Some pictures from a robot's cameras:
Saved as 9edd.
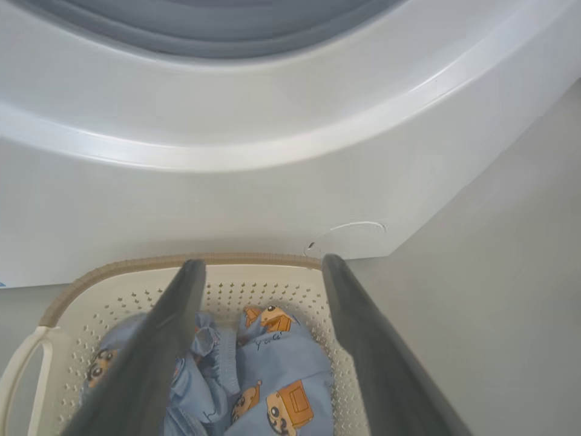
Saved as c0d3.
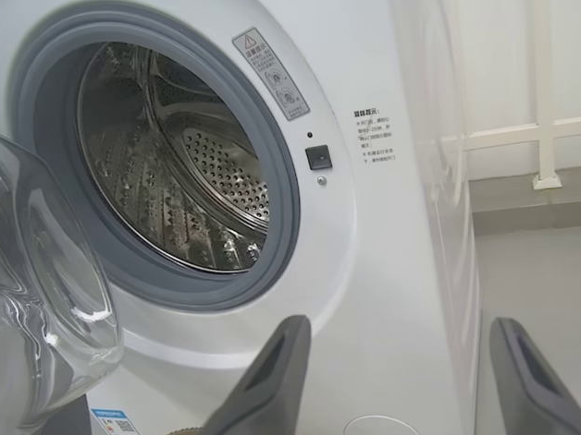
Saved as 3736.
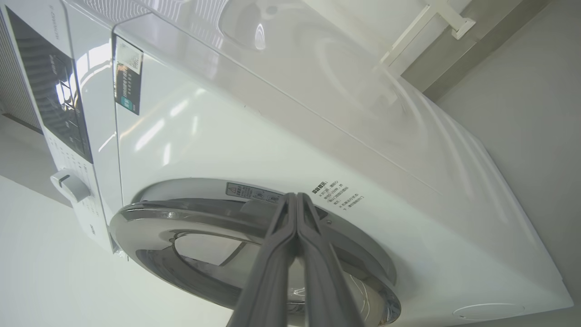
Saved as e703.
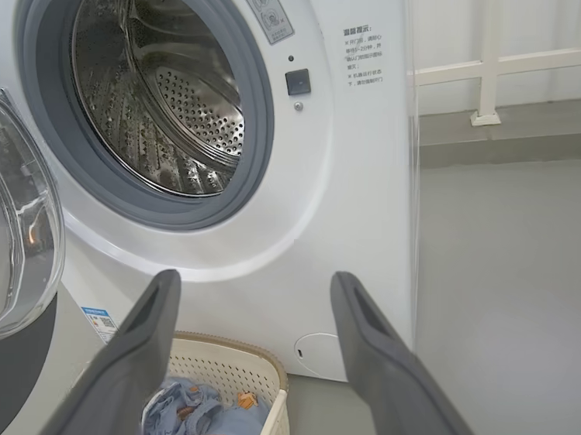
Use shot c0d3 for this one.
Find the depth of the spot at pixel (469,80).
Maybe 1052 mm.

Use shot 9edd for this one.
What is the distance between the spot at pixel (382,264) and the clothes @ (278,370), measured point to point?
That's roughly 261 mm.

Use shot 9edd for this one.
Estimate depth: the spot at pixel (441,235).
543 mm.

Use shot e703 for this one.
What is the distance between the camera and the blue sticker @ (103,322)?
The camera is 657 mm from the blue sticker @ (103,322).

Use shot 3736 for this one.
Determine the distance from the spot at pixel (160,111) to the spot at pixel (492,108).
Looks like 868 mm.

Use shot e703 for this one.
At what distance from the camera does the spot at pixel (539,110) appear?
The camera is 1108 mm from the spot at pixel (539,110).

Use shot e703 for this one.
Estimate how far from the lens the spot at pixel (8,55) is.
Close to 406 mm.

